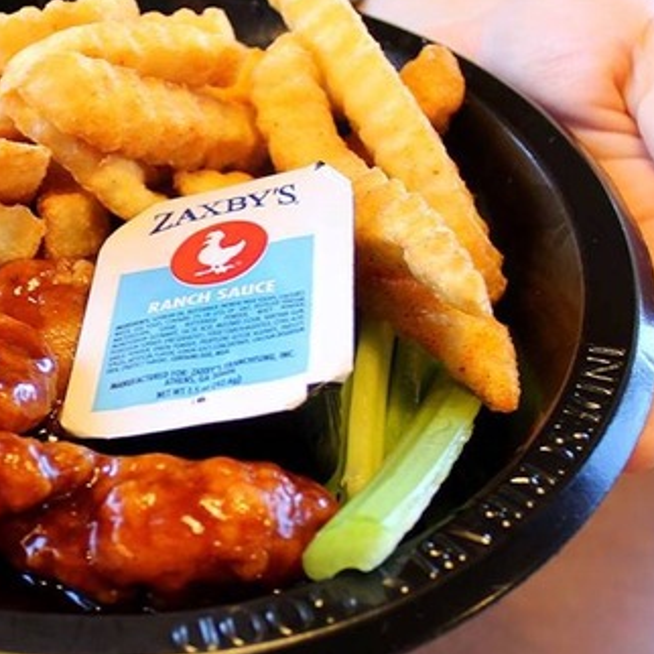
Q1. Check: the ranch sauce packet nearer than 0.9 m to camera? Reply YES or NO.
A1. YES

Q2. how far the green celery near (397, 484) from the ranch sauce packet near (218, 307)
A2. about 0.054 m

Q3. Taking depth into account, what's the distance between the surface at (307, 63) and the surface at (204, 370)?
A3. about 0.089 m

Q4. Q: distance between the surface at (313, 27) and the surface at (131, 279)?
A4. about 0.073 m

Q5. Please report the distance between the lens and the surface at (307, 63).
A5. about 0.464 m

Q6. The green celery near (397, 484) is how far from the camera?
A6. about 0.386 m

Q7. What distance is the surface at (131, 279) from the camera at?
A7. about 0.434 m

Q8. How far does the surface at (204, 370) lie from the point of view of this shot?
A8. about 0.406 m

